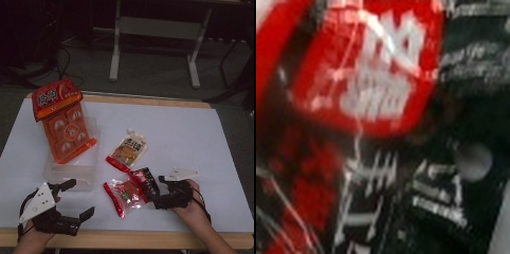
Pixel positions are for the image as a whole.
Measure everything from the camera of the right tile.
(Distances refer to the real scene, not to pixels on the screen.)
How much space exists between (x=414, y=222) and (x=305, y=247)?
0.90 inches

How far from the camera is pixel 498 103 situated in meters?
0.130

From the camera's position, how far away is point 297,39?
0.137 m

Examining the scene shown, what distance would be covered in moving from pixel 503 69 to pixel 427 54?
0.018 m

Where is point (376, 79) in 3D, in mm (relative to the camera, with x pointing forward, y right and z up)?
(134, -2, 11)

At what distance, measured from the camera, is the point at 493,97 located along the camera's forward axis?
0.130 m

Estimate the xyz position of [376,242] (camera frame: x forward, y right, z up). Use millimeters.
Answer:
(111, -2, -23)

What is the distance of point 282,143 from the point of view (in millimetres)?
121

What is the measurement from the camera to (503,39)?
5.35 inches

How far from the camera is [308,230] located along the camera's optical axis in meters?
0.112

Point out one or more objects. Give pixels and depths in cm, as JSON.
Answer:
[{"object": "black-and-red snack packet", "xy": [366, 252], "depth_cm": 10.9}]

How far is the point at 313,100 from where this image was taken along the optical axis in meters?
0.129

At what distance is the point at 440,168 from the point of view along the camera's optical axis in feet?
0.398
